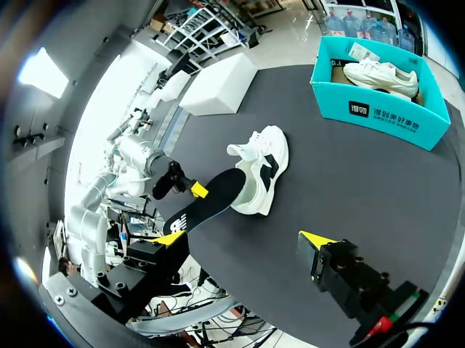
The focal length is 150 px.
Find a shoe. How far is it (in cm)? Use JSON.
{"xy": [264, 155], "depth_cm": 42.0}
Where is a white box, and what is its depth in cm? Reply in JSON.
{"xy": [216, 92], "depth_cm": 55.2}
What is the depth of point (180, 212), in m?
0.35
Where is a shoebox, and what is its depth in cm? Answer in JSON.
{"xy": [331, 87], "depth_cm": 27.0}
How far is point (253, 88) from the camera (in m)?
0.64
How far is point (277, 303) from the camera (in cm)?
34.0
